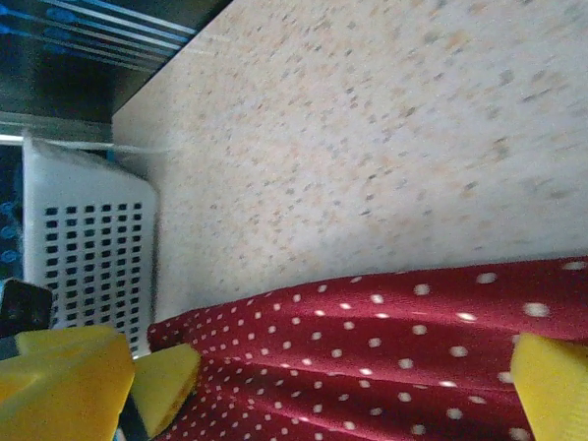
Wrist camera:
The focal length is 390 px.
Q: Does the right side of the frame lie nearer to the red skirt than the left side does?
[A] yes
[B] no
A: A
Q: Which way must the camera pan, right or left, for the red skirt to leave the frame without ever passing the middle?
[A] left
[B] right
A: A
